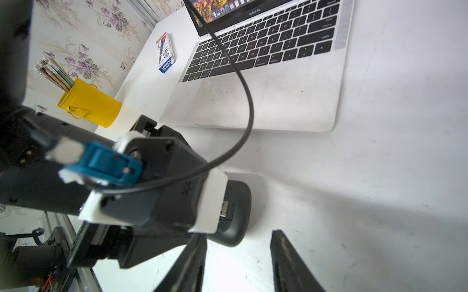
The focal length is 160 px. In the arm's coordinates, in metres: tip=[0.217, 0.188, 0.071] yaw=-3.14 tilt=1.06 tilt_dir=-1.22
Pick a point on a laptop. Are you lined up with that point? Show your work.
Laptop: at (283, 39)
Where the gripper would land if lowered vertically: (276, 239)
Offset right in the image ~ 0.040 m
Offset up in the image ~ 0.232 m
Image right, in the arm's axes = (cos(yaw), sin(yaw)) = (cos(-3.14), sin(-3.14)) = (-1.000, -0.002)
Image up, in the arm's axes = (-sin(yaw), cos(yaw)) = (0.002, -1.000)
Move = offset right * image right + offset up * image up = 0.040 * (-1.000, -0.002) + 0.232 * (0.002, -1.000) = (-0.040, -0.232) m
Target = tip + move = (0.217, 0.188) + (-0.040, -0.232) = (0.177, -0.044) m
Length of the move = sqrt((-0.040)**2 + (-0.232)**2) = 0.235 m
Lined up (within 0.02 m)? 0.235 >= 0.02, so no
